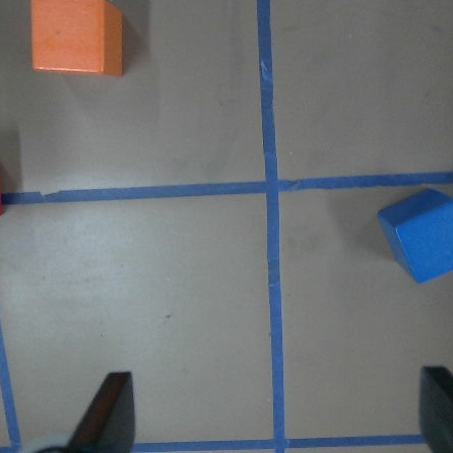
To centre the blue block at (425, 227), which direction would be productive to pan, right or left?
right
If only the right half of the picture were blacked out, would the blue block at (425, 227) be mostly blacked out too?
yes
